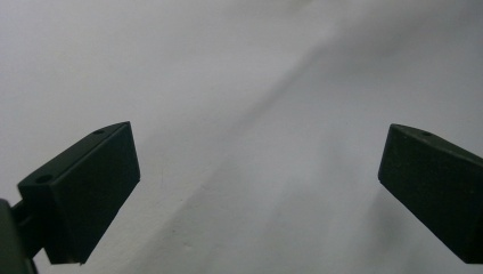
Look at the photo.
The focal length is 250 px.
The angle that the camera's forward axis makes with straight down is 33°.
